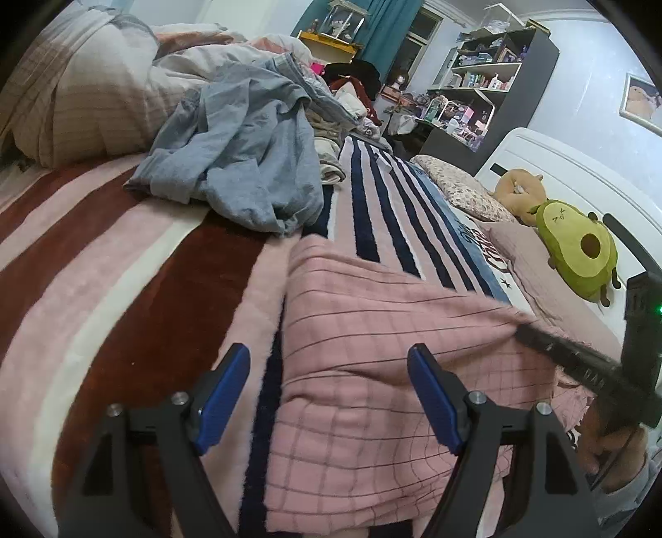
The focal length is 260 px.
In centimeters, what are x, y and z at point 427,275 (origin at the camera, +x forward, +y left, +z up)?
(34.0, -13.8, 0.4)

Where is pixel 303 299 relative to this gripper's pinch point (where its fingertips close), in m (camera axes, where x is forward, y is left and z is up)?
(0.012, 0.015, 0.023)

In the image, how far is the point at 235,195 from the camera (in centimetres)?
23.0

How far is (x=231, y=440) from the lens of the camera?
106 mm

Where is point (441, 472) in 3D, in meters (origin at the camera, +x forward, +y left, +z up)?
(0.109, -0.068, -0.118)

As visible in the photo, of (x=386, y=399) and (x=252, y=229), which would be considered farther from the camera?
(x=252, y=229)

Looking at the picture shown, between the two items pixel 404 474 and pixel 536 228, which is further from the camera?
pixel 536 228

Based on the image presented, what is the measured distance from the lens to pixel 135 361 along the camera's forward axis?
0.112 m

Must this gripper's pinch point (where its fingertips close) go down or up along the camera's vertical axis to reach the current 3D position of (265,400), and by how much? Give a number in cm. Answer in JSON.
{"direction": "down", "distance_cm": 3.7}

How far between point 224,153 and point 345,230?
7.44 inches

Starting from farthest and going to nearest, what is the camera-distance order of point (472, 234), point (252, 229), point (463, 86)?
1. point (463, 86)
2. point (472, 234)
3. point (252, 229)

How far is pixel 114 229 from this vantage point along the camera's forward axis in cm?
16.6

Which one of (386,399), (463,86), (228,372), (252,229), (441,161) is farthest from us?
(463,86)

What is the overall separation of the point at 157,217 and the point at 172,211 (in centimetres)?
1.9

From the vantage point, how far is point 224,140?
0.803 ft

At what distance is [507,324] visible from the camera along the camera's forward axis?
16.7cm

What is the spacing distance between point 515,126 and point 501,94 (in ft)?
0.773

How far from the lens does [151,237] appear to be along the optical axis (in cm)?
18.3

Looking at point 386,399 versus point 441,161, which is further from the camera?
point 441,161

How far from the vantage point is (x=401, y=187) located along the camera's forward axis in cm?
70.1

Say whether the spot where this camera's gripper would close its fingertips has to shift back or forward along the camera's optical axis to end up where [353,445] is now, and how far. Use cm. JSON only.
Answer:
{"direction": "back", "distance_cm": 2.9}

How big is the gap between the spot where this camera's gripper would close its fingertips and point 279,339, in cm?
5.5

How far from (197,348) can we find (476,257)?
0.583 meters

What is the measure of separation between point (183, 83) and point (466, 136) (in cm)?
188.0

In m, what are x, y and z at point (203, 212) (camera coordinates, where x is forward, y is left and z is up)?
(0.238, 0.132, 0.069)

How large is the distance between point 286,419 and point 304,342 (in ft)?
0.132

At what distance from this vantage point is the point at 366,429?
10.7 centimetres
